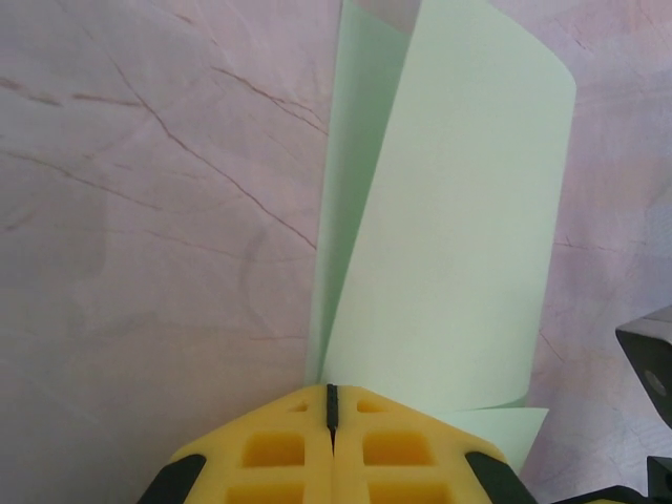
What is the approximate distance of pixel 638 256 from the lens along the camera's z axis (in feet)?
0.731

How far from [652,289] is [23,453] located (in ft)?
0.975

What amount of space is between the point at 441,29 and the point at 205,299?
94mm

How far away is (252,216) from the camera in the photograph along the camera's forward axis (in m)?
0.082

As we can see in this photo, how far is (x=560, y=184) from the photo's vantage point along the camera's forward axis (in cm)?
15.7

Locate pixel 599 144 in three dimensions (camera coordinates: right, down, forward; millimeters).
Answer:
(119, -48, 181)

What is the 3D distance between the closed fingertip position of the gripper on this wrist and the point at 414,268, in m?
0.040

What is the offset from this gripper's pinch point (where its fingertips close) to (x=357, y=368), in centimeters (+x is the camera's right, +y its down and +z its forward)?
(0.6, -0.8, 0.7)

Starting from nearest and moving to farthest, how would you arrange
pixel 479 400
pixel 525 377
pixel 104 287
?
1. pixel 104 287
2. pixel 479 400
3. pixel 525 377

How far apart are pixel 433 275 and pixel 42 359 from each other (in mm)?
88

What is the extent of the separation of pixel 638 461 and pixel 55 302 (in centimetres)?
31.6

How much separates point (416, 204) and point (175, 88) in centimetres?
6.2

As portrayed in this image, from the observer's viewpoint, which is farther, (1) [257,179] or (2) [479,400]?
(2) [479,400]

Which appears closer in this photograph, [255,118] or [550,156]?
[255,118]

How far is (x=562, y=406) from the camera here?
0.176 metres

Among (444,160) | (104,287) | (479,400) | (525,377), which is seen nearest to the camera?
(104,287)

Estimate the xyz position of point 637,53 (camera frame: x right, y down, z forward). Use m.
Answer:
(0.152, -0.099, 0.202)

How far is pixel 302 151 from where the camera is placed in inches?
3.46

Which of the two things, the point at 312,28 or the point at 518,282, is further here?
the point at 518,282

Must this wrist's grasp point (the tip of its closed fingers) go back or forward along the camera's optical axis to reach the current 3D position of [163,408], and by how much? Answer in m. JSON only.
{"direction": "back", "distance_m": 0.019}

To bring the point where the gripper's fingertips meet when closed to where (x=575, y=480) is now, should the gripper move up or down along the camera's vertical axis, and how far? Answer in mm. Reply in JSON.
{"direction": "down", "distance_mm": 71}

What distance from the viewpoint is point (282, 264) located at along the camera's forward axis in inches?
3.41

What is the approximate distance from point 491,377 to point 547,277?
4.9 cm

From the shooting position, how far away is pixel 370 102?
0.320ft

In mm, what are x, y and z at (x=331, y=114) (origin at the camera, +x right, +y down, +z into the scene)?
(0, -31, 92)

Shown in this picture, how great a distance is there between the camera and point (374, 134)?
9.8cm

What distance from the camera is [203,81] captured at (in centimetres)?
7.4
